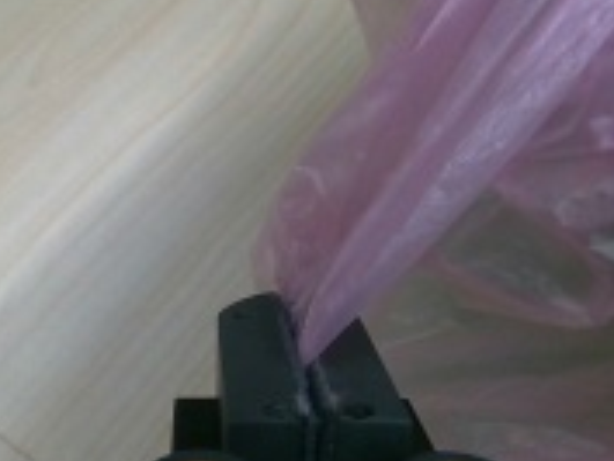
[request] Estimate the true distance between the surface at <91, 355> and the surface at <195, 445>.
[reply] Approximately 0.171 m
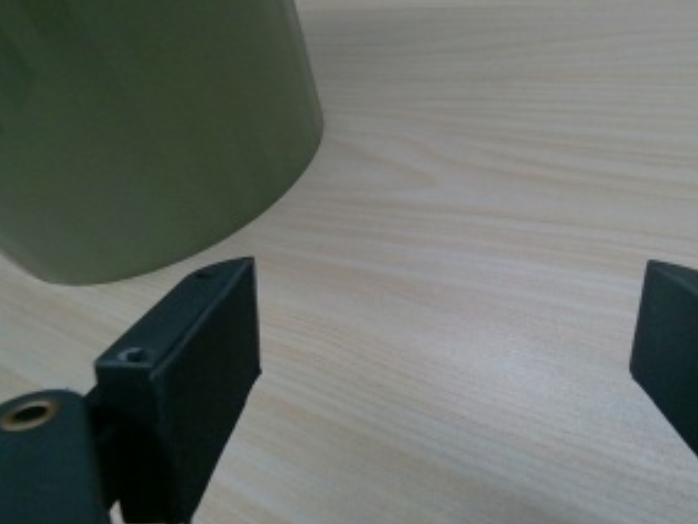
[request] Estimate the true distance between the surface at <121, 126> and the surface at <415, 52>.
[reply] Approximately 0.176 m
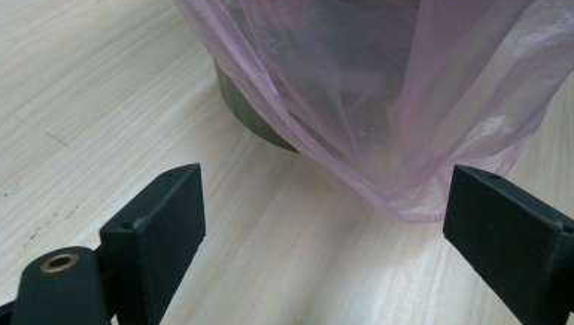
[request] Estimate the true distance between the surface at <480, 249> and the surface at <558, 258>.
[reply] Approximately 0.021 m
